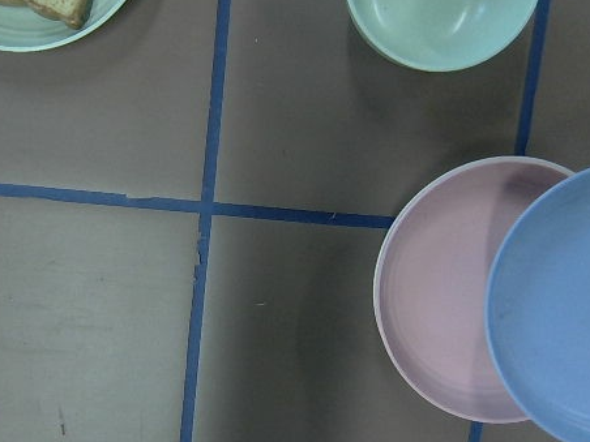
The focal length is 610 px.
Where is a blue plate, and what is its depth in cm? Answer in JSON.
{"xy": [558, 284], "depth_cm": 44.5}
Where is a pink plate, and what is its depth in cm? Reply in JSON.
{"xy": [441, 244], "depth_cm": 48.3}
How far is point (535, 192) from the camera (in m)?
0.470
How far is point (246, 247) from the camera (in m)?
0.490
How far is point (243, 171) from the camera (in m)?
0.483
